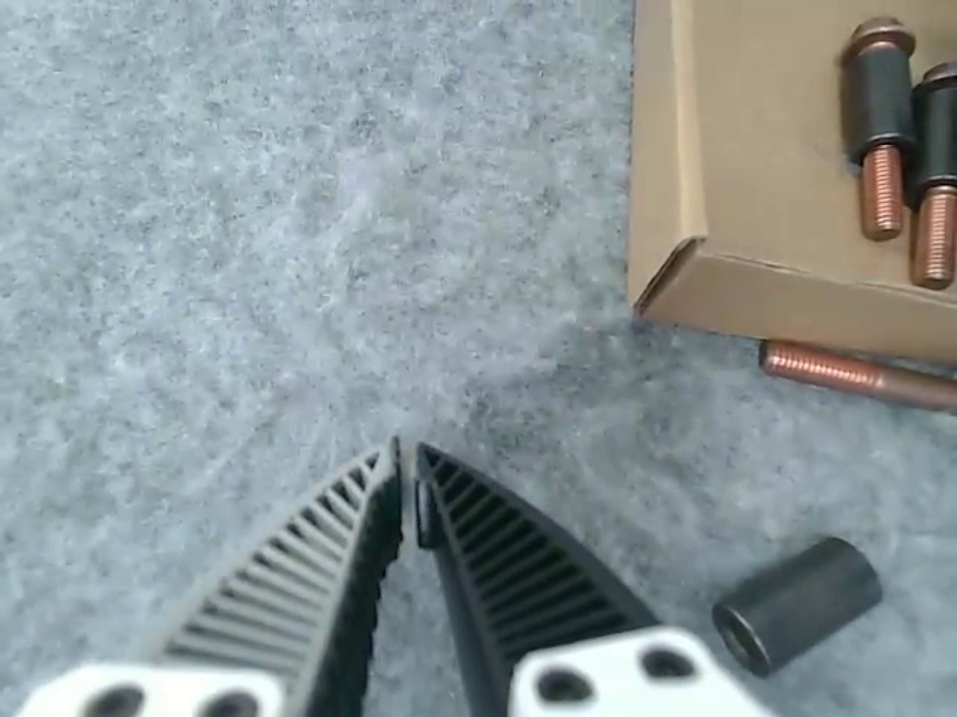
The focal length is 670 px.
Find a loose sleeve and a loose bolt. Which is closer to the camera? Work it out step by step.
Loose sleeve: at (794, 604), depth ≈ 14.4 cm
Loose bolt: at (847, 374), depth ≈ 17.2 cm
Comparison: 14.4 < 17.2
Closer: loose sleeve
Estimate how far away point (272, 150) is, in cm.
19.2
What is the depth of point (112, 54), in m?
0.202
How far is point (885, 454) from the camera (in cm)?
16.9
